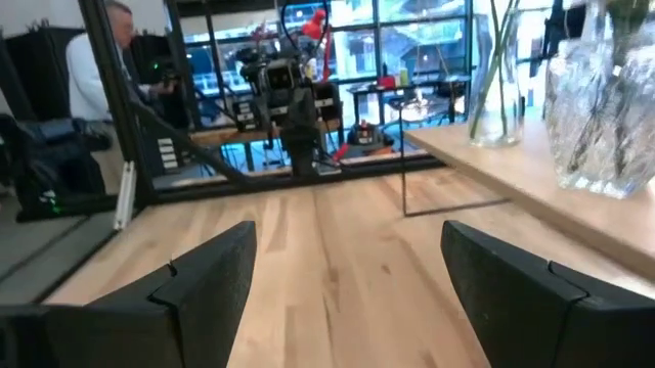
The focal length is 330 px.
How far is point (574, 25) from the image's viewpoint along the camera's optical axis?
337.3cm

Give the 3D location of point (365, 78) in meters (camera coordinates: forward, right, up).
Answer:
(4.253, 0.515, 1.333)

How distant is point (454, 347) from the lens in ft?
0.970

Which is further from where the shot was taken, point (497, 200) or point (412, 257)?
point (497, 200)

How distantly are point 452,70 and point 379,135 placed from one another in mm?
2203

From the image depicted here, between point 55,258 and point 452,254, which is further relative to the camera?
point 55,258

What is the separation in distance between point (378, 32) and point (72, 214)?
4203 mm

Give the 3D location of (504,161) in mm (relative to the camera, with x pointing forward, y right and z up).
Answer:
(321, 173, 20)

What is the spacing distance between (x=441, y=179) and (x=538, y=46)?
163.97 inches

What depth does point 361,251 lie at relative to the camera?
0.469 m

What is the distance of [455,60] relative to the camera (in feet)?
14.215

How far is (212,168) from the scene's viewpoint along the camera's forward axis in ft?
2.447

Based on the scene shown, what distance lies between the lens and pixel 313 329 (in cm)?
33.6

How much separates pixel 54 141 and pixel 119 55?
249mm

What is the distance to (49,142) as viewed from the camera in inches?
28.07

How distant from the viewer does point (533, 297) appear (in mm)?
67

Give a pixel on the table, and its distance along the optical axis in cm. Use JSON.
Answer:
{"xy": [297, 245], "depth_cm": 50.4}

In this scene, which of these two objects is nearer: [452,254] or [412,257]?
[452,254]
